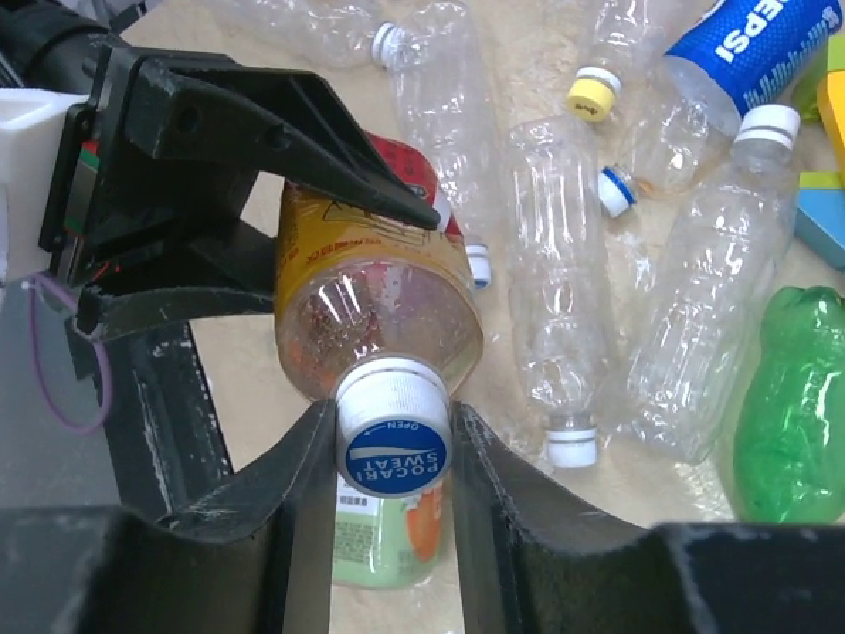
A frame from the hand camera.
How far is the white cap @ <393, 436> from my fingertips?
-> 1.9cm
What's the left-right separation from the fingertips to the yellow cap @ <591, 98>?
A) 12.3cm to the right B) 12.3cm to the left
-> A
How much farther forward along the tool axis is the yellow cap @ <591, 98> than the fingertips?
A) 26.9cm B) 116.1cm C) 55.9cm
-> A
